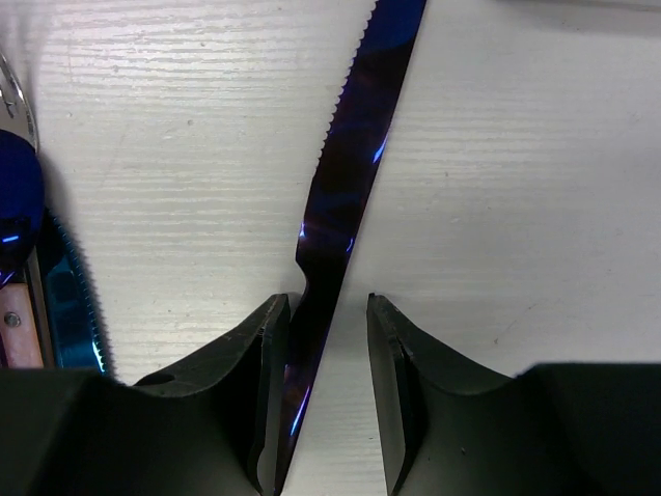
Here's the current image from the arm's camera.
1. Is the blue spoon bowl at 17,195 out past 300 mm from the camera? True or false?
false
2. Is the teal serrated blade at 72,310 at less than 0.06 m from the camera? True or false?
false
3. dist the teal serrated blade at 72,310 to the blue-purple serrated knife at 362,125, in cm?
12.2 cm
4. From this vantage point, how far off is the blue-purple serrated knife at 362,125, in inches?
5.3 in
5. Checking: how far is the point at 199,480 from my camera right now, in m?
0.061 m
